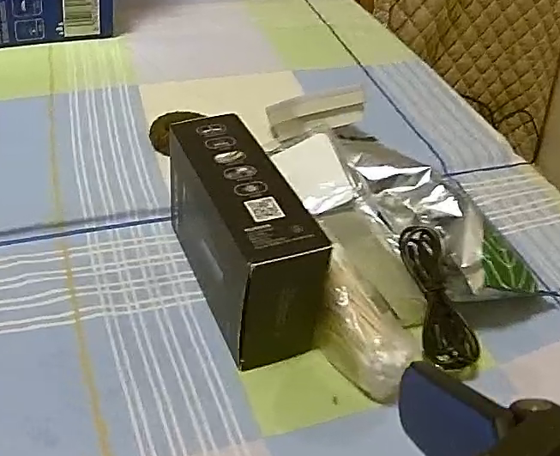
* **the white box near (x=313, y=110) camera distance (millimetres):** 453
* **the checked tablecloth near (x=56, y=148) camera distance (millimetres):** 459
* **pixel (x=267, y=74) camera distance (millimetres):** 581
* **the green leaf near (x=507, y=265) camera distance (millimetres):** 381
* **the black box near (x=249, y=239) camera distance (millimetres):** 299
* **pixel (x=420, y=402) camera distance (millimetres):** 127
